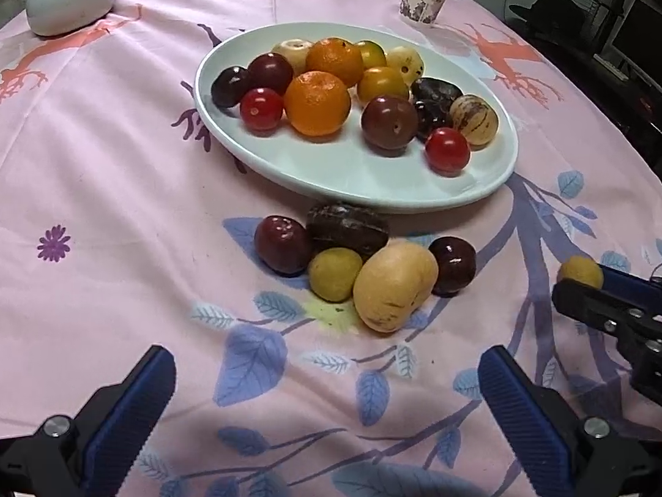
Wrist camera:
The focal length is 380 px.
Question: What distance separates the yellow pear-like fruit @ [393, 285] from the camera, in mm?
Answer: Relative to the camera, the yellow pear-like fruit @ [393, 285] sits at a depth of 164 millimeters.

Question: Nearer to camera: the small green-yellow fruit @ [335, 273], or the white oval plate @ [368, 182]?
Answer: In the depth comparison of the small green-yellow fruit @ [335, 273] and the white oval plate @ [368, 182], the closer one is the small green-yellow fruit.

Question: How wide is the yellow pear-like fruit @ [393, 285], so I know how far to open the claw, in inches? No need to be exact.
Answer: A gripper closing on the yellow pear-like fruit @ [393, 285] needs an opening of about 2 inches.

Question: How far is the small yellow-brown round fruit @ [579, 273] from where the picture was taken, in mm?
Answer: In camera coordinates, the small yellow-brown round fruit @ [579, 273] has a depth of 162 millimeters.

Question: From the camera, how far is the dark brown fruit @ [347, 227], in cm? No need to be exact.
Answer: The distance between the lens and the dark brown fruit @ [347, 227] is 19 centimeters.

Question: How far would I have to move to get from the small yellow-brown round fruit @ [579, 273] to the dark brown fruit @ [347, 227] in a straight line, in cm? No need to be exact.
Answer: The distance of the small yellow-brown round fruit @ [579, 273] from the dark brown fruit @ [347, 227] is about 13 centimeters.

